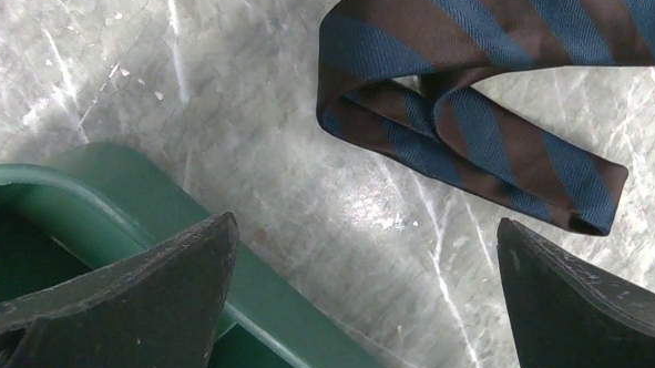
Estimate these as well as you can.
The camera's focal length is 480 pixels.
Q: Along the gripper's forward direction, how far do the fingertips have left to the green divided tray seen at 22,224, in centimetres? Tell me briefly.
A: 2.3cm in the pointing direction.
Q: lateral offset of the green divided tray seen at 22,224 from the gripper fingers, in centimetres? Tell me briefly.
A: Close to 14.2cm left.
